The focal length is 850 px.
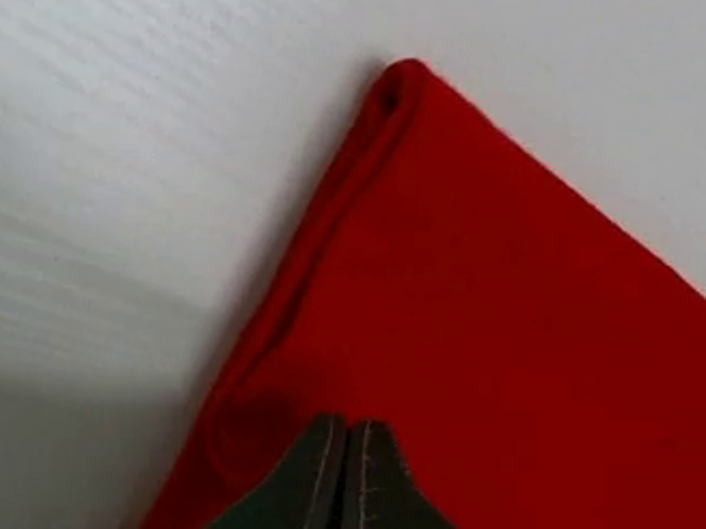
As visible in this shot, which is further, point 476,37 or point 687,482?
point 687,482

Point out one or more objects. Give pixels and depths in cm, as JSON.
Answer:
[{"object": "red t-shirt", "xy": [571, 357], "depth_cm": 20.4}]

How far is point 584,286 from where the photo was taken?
19.6 centimetres

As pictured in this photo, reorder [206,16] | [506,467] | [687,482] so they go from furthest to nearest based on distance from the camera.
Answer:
[687,482] > [506,467] > [206,16]

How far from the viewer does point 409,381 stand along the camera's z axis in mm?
178

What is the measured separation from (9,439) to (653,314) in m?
0.15

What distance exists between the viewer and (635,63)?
19.0 cm

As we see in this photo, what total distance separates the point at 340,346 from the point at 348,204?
0.094 feet

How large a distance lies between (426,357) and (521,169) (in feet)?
0.14

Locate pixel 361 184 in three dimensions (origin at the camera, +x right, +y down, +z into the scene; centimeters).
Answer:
(0.2, -1.4, 15.7)

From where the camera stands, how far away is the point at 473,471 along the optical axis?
197 mm

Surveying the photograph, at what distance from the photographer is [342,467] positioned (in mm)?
116

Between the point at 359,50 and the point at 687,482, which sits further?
the point at 687,482

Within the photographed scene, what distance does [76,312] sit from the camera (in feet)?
0.46

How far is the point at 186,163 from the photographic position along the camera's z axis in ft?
0.47

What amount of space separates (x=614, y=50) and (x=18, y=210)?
0.414 ft

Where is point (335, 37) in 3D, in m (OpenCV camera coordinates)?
(-0.003, -0.039, 0.151)

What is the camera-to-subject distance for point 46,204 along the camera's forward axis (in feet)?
0.44
